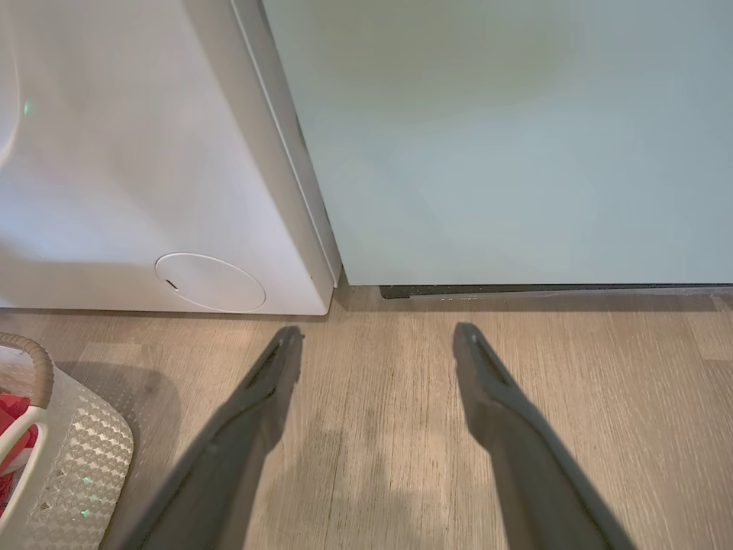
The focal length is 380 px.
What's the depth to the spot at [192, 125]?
232 millimeters
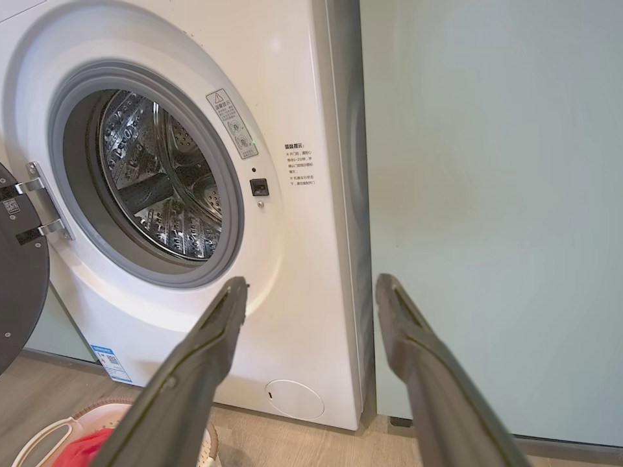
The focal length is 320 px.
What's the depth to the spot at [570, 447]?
463 millimeters
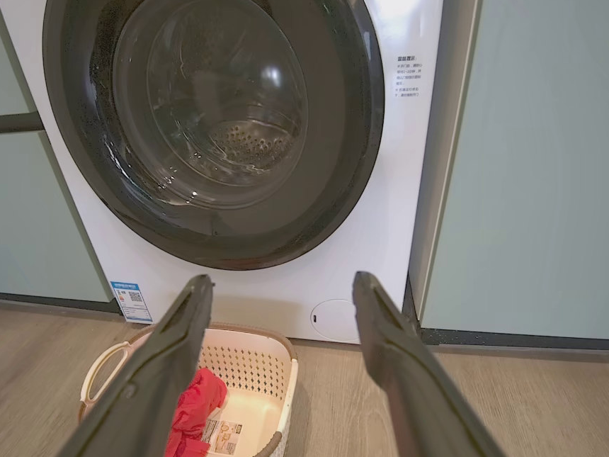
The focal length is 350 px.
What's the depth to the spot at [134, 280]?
690 millimeters
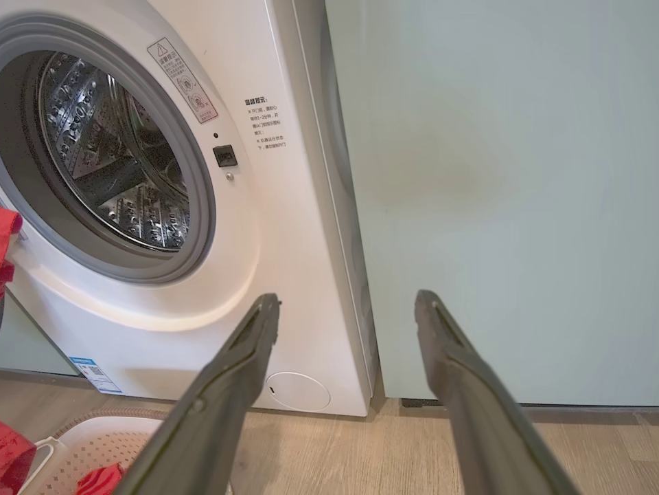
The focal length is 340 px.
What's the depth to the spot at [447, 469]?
492 millimeters
